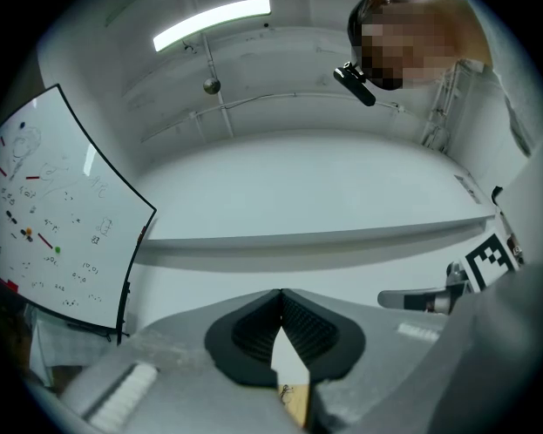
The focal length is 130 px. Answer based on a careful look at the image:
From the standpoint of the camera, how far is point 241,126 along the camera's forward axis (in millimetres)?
1523

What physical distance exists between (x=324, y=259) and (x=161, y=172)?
6.655 ft

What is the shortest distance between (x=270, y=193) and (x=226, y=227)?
349mm

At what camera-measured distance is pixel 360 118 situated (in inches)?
51.48

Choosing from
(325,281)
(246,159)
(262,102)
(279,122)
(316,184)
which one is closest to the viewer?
(325,281)

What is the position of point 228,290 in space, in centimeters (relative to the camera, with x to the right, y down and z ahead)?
(-23.6, 40.3, 64.5)

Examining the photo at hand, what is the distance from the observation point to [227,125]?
56.58 inches

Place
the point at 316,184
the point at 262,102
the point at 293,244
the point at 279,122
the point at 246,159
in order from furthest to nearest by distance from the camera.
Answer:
the point at 279,122 > the point at 262,102 > the point at 246,159 > the point at 316,184 > the point at 293,244

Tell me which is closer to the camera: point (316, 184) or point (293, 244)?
point (293, 244)

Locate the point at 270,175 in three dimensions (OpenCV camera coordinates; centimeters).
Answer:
(-0.7, -30.7, 95.0)

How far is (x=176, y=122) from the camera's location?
4.581 feet

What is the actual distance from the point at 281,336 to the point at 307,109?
2110mm

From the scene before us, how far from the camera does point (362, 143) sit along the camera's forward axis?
1188 millimetres

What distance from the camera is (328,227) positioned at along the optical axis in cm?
62.7

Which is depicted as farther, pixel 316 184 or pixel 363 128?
pixel 363 128

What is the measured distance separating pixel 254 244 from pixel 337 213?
0.495 m

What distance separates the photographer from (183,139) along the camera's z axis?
160.7 cm

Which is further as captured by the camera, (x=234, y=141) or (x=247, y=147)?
(x=234, y=141)

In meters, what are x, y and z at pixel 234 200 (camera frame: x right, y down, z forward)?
(-0.245, -0.112, 0.839)

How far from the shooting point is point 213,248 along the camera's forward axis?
801 mm

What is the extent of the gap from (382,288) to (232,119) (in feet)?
7.129

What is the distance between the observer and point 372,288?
53.4cm

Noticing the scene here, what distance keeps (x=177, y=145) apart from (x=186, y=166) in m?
0.813
